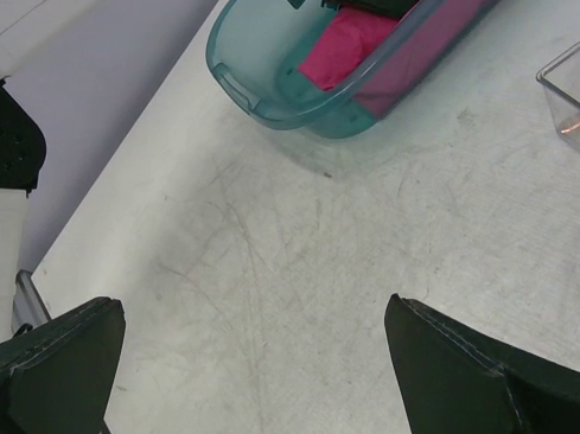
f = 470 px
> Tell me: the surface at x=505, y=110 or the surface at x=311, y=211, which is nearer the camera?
The surface at x=505, y=110.
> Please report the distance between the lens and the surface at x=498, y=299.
About 32.6 centimetres.
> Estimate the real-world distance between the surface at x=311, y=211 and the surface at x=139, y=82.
About 44.0 centimetres.
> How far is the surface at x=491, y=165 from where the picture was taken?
About 37.2 centimetres.
